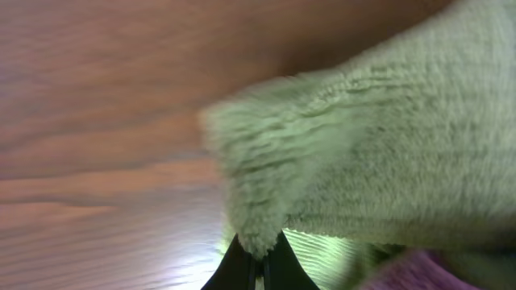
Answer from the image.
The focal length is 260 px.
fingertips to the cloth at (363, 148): 3 in
